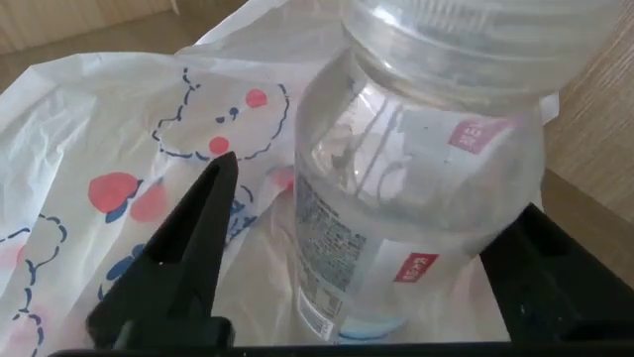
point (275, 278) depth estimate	210 millimeters
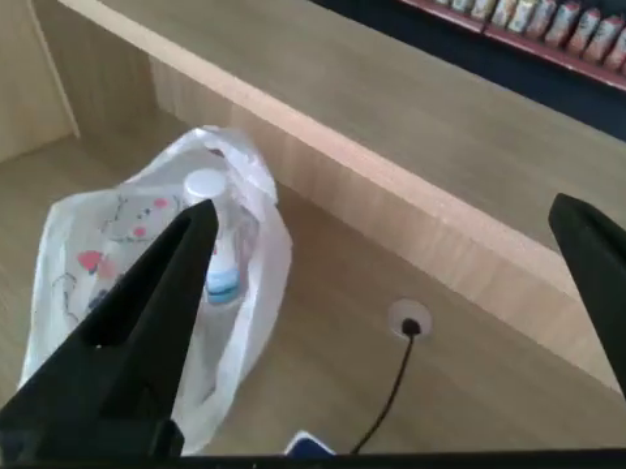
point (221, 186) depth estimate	401 millimeters
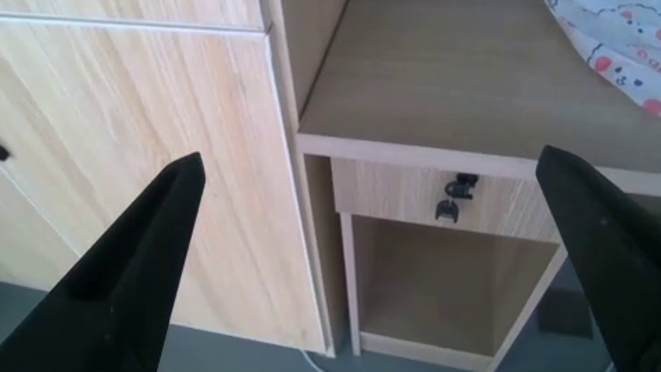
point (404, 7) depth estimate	595 millimeters
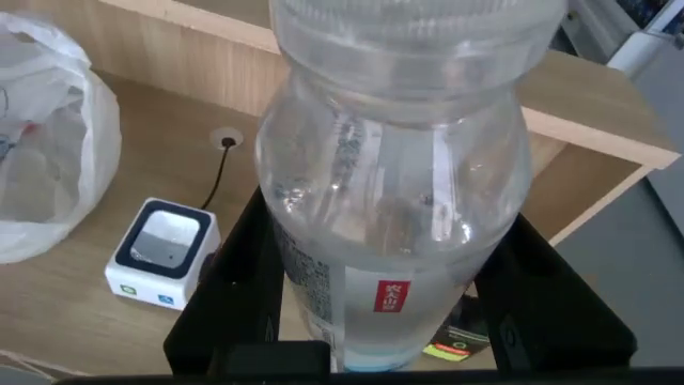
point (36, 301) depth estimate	413 millimeters
